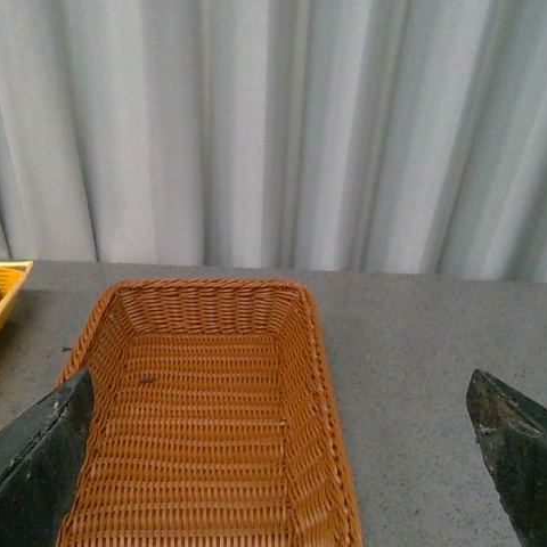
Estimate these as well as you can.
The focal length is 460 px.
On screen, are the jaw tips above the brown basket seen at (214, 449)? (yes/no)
yes
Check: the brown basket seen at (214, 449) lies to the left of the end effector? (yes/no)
yes
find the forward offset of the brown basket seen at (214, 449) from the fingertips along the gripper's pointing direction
8 inches
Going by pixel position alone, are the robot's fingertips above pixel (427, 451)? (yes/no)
yes
